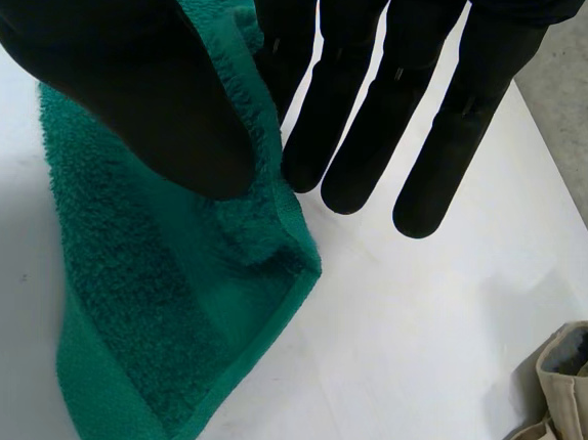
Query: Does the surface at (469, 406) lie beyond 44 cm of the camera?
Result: no
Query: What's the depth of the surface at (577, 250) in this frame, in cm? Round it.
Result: 49
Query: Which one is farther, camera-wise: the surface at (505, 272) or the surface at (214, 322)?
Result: surface at (505, 272)
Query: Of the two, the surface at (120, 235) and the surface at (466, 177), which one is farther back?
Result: surface at (466, 177)
